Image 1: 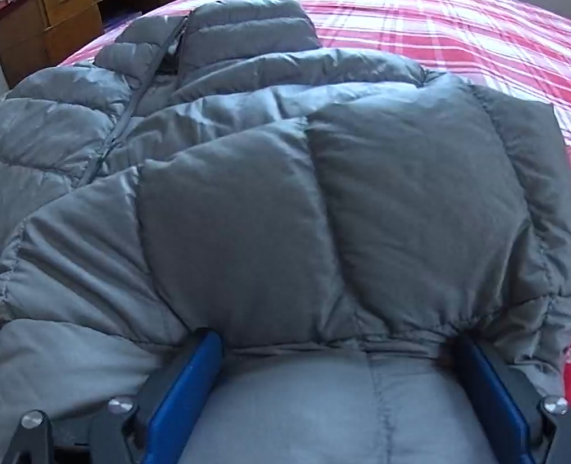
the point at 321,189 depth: 10.6cm
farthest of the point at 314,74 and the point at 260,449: the point at 314,74
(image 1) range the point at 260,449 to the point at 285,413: 1.3cm
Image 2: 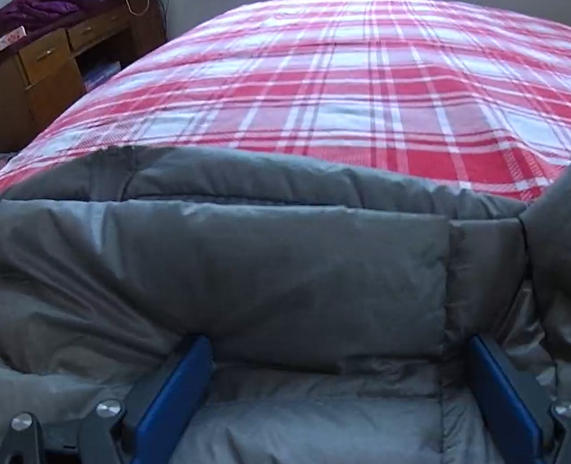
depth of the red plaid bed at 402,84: 29.3cm
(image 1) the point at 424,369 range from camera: 9.0cm
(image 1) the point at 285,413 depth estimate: 8.1cm
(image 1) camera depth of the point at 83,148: 16.9cm
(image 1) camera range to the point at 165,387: 7.8cm
